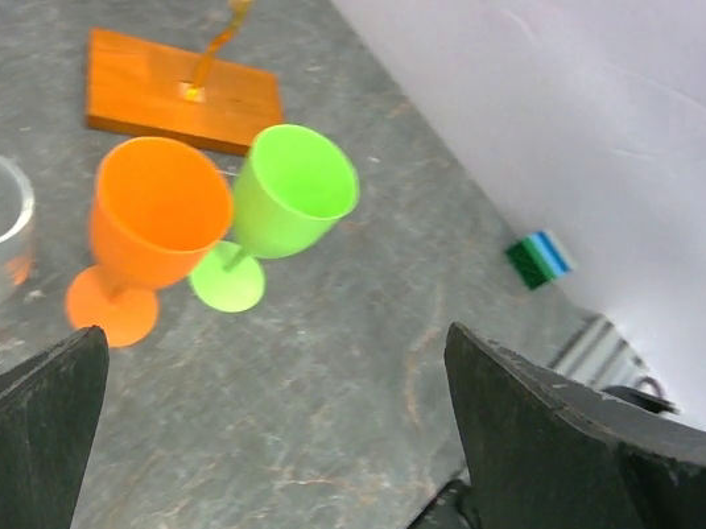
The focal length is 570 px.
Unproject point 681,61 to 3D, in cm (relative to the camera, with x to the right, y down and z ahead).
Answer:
(35.3, -22.1, 65.9)

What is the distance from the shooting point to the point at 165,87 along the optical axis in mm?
568

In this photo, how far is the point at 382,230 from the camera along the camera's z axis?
2.200ft

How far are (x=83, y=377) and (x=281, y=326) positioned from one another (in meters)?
0.413

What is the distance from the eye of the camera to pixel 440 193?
2.503 feet

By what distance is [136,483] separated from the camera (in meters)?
0.401

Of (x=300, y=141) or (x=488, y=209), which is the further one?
(x=488, y=209)

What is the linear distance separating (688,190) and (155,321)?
0.614 metres

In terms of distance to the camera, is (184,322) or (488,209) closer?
(184,322)

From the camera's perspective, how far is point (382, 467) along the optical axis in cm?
52.1

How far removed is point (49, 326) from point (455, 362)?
379 mm

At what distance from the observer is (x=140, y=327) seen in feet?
1.492

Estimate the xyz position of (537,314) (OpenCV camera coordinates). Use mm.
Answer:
(230, 63, 750)

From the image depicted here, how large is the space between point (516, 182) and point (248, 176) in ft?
1.732

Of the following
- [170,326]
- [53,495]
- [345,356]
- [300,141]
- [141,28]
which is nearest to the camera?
[53,495]

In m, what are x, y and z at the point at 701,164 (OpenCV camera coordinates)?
(0.387, -0.113, 0.684)

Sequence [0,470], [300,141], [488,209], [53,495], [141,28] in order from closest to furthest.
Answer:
[0,470] → [53,495] → [300,141] → [141,28] → [488,209]

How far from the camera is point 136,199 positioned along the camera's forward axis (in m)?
0.375

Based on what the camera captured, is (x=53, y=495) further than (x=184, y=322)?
No

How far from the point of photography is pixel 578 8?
69.9 cm

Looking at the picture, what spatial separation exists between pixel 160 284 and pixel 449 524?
13.86 inches

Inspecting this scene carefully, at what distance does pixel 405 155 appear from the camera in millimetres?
764

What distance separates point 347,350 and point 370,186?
0.224 meters
